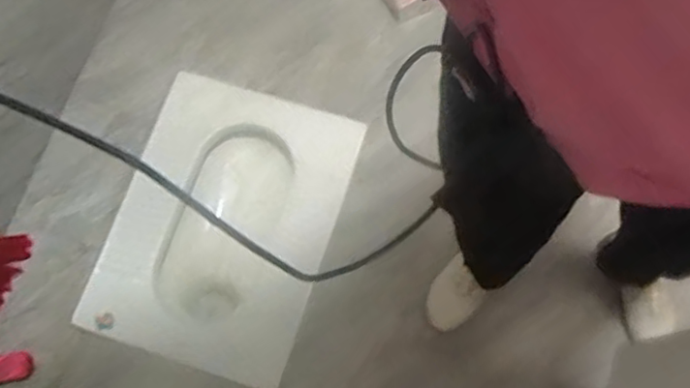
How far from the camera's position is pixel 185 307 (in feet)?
4.343

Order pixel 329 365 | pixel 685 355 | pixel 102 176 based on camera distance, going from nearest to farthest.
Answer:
1. pixel 685 355
2. pixel 329 365
3. pixel 102 176

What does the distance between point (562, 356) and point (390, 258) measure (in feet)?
1.230

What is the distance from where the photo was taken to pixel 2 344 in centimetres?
122.5

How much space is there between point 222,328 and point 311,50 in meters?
0.629

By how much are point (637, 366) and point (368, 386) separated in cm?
51.6

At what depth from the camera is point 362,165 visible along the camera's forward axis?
133.3cm

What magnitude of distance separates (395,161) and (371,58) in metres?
0.238

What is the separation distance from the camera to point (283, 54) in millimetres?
1416

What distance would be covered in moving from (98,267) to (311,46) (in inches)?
25.59

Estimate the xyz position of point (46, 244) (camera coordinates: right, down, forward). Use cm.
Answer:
(-60.7, 10.3, 129.8)

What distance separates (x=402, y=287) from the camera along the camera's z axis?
1229 millimetres

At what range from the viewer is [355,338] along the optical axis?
3.971ft

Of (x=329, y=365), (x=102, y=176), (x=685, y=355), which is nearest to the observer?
(x=685, y=355)

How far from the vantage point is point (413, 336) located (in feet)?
4.000

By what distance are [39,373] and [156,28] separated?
76.2 centimetres

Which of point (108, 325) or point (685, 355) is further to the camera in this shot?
point (108, 325)

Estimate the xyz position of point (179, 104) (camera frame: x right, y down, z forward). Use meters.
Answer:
(-0.353, -0.190, 1.384)

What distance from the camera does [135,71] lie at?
1.405 meters

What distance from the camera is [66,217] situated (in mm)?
1318

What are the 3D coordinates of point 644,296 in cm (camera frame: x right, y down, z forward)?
(56.2, 19.3, 118.8)

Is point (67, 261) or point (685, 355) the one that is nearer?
point (685, 355)
